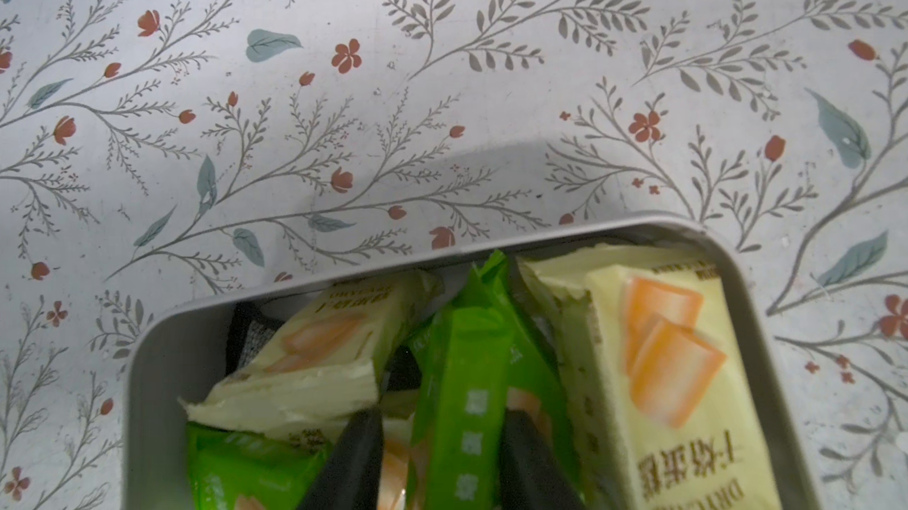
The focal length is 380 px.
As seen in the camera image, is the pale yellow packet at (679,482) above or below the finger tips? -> Below
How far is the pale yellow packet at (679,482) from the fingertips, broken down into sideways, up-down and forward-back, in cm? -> Right: 5.6 cm; down: 0.3 cm; back: 1.1 cm
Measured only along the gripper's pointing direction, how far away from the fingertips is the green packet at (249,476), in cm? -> 0.7 cm
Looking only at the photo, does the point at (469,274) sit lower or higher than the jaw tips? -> Higher
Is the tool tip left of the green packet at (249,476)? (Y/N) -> N
